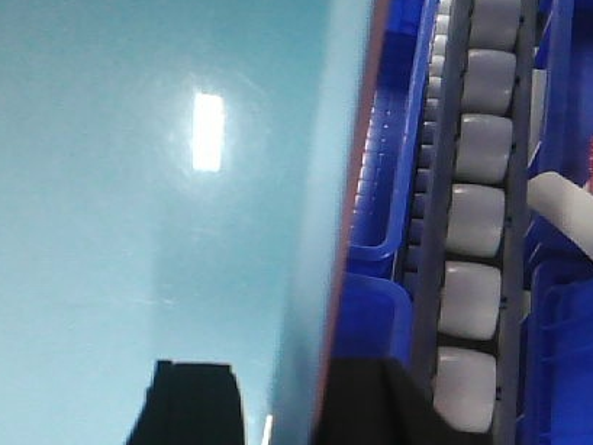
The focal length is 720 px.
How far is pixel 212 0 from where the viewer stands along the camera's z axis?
0.621ft

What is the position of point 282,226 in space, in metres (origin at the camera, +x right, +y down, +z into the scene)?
(-0.004, 0.001, 0.183)

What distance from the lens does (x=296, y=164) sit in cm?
18.5

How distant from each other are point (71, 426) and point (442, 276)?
172mm

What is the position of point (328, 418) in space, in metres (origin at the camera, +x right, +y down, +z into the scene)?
(0.005, 0.028, 0.102)

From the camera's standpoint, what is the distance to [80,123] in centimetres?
18.9

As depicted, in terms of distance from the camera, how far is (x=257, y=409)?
180 millimetres

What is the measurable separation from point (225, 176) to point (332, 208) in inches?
2.72

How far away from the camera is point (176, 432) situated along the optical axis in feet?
0.32

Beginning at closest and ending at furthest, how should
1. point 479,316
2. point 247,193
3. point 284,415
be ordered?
point 284,415 < point 247,193 < point 479,316

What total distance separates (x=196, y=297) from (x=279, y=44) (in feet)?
0.23

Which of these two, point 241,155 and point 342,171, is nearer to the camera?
point 342,171

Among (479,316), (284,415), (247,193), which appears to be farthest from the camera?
(479,316)

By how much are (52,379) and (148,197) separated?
5.3 centimetres

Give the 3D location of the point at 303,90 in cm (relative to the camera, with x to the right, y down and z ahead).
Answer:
(0.2, -3.4, 18.6)

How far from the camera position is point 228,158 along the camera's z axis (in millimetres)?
186

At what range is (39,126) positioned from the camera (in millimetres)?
190

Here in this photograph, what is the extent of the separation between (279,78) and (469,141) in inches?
6.52

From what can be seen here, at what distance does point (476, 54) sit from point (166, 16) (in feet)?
0.70

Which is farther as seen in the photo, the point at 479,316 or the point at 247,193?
the point at 479,316

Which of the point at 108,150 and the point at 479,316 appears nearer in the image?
the point at 108,150

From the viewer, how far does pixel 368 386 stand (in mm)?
109

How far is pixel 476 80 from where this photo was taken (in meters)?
0.35
